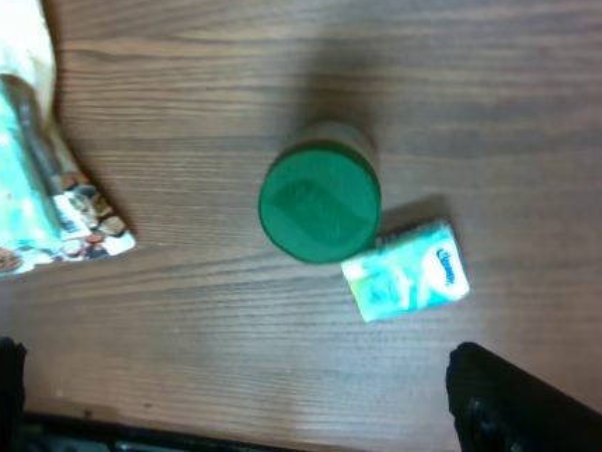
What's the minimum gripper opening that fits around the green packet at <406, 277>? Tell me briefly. I'd put it at 73 mm.
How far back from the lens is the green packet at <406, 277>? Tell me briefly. 303 mm from the camera.
